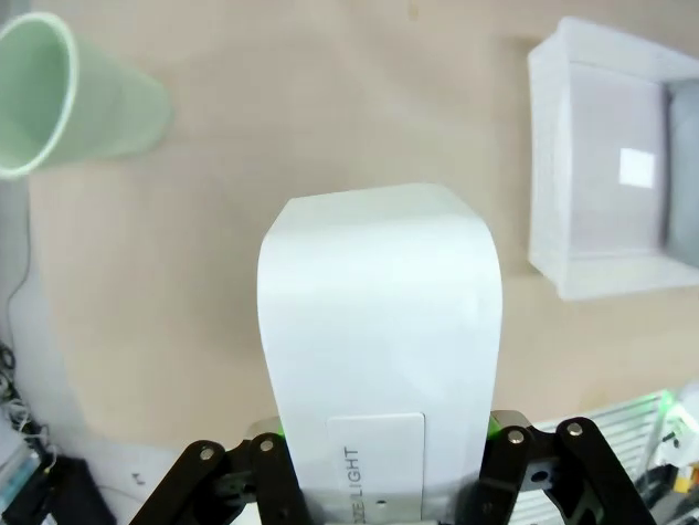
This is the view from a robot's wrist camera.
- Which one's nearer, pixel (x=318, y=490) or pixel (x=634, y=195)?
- Pixel (x=318, y=490).
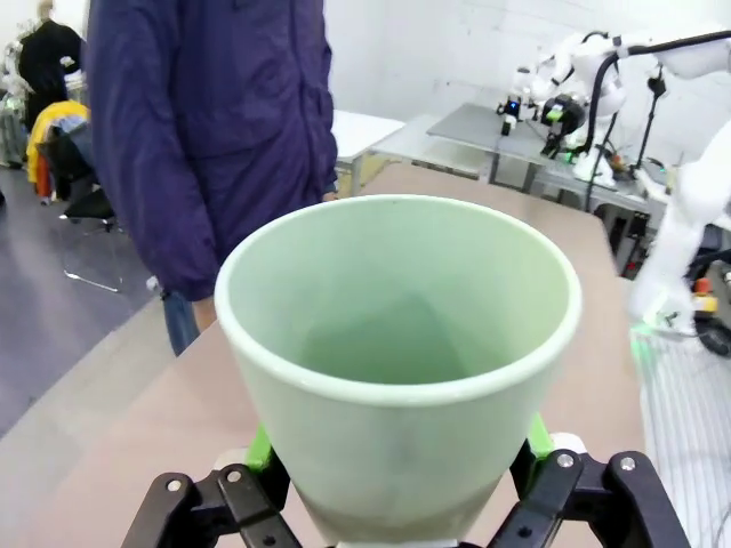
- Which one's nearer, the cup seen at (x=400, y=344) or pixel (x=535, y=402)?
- Pixel (x=535, y=402).
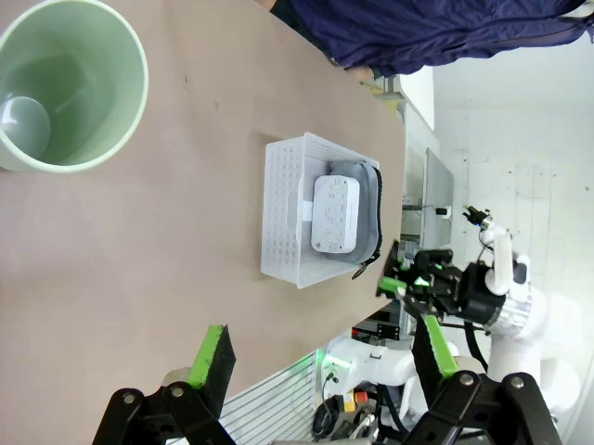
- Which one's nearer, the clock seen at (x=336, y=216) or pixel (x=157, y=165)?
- Pixel (x=157, y=165).
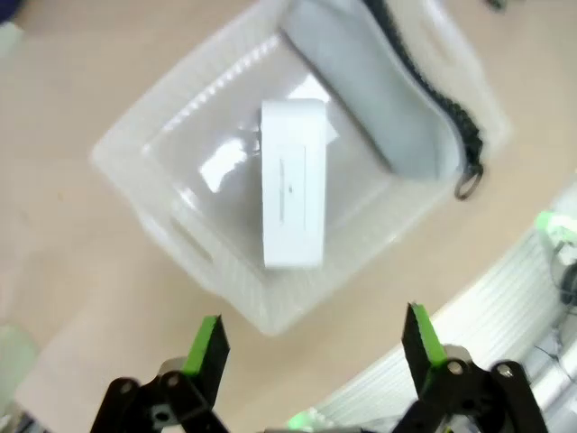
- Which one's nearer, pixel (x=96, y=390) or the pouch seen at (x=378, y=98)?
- The pouch seen at (x=378, y=98).
